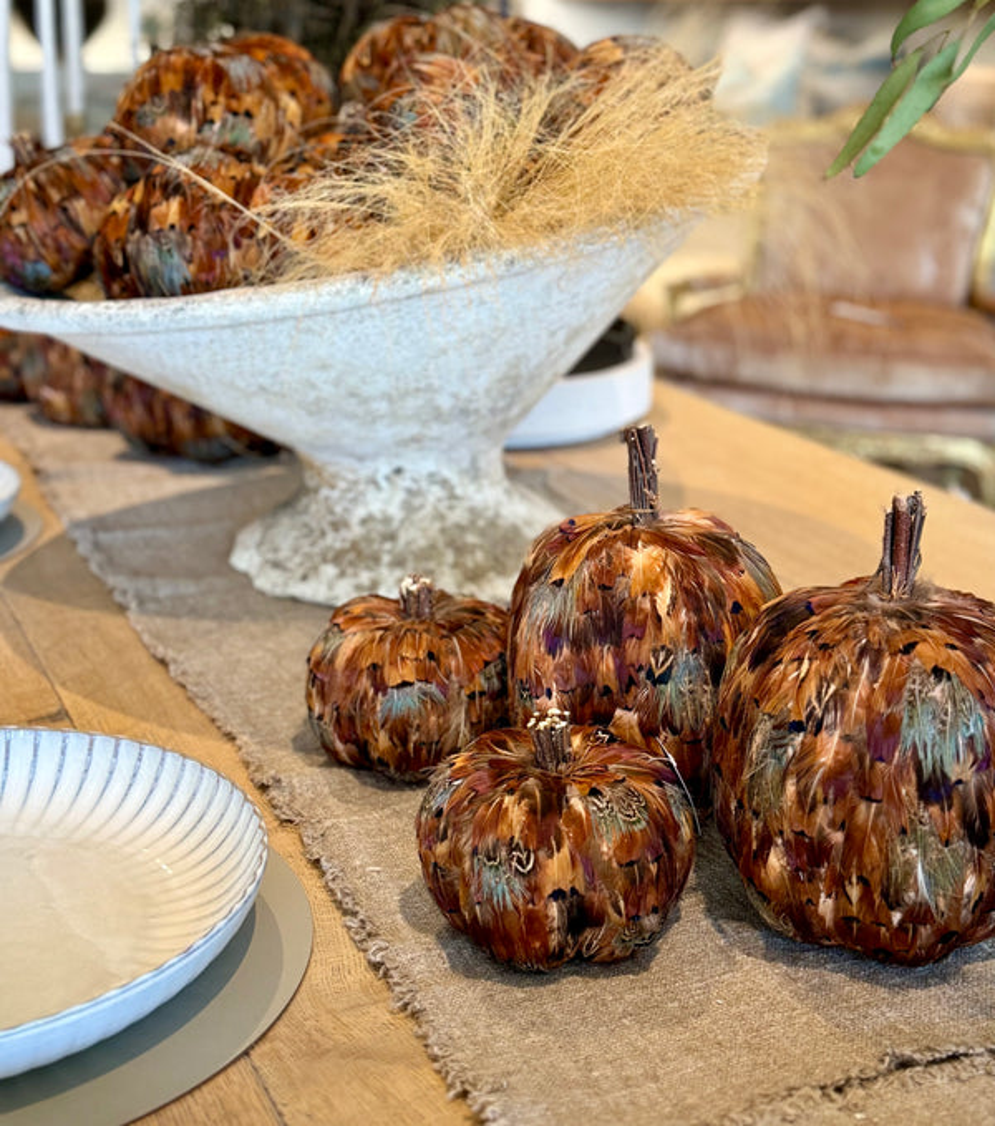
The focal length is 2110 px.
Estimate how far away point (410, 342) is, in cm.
127.6
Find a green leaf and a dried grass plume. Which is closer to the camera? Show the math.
Green leaf: pixel (911, 106), depth ≈ 94.1 cm
Dried grass plume: pixel (523, 169), depth ≈ 124.6 cm
Comparison: 94.1 < 124.6
Answer: green leaf
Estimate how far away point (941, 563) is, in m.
1.440
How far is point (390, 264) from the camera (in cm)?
121.5
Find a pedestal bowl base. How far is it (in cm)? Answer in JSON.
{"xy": [393, 536], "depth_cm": 140.7}
